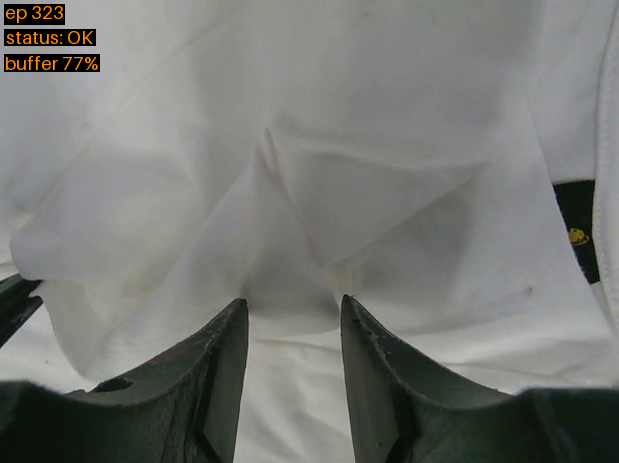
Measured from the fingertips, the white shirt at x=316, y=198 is 4 cm away.
